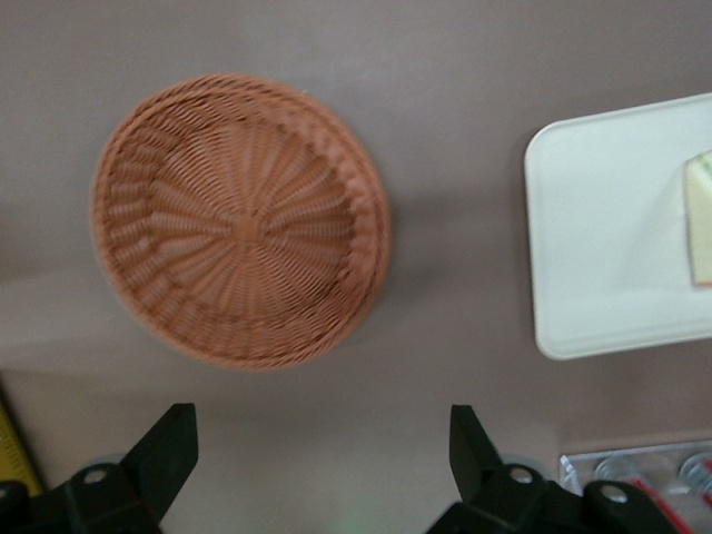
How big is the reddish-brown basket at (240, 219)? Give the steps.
Actual span ≈ 28.8 cm
Edge pixels: (132, 112), (350, 331)
Span in the image = sqrt((350 - 132)^2 + (331 - 112)^2) = 309 px
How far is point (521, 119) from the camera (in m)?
0.431
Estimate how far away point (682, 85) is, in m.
0.418
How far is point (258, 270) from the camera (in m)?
0.475
